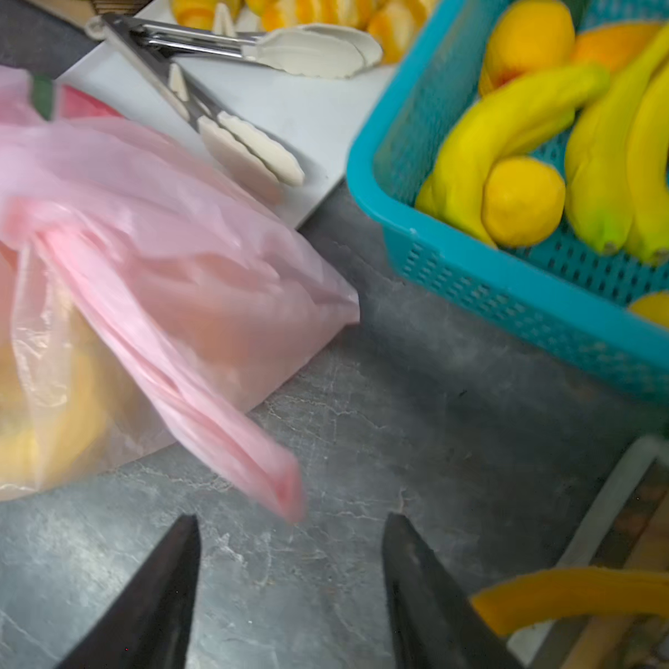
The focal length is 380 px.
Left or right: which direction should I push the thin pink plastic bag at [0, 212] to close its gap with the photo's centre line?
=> Right
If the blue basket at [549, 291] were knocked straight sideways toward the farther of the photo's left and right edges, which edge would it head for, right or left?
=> Left
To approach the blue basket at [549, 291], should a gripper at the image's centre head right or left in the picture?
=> Right
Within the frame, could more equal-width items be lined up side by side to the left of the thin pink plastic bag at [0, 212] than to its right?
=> No
